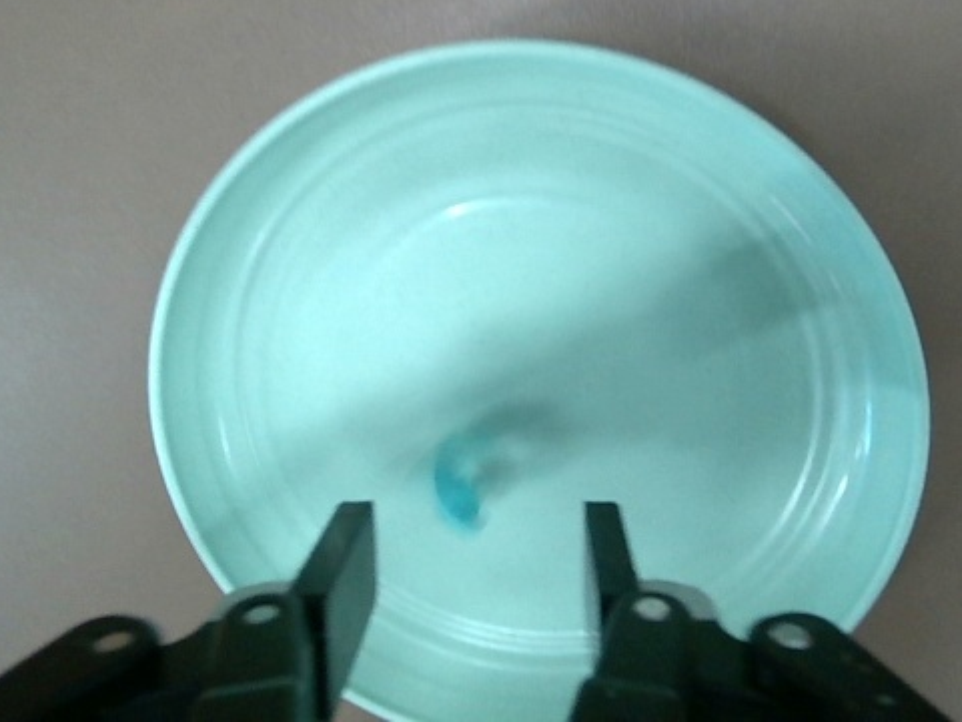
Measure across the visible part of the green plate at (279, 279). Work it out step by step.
Actual size ≈ 19.5 cm
Opposite edges: (168, 487), (886, 260)
Size in the image = √((886 - 168)² + (487 - 260)²) = 753 px
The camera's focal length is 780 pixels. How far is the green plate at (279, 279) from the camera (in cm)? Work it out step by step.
Distance = focal length × actual size / size in the image = 780 × 19.5 / 753 = 20.2 cm
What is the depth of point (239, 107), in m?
0.210
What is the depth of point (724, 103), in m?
0.168
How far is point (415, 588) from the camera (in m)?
0.230
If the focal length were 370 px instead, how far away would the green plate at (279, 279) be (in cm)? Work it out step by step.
Distance = focal length × actual size / size in the image = 370 × 19.5 / 753 = 9.6 cm
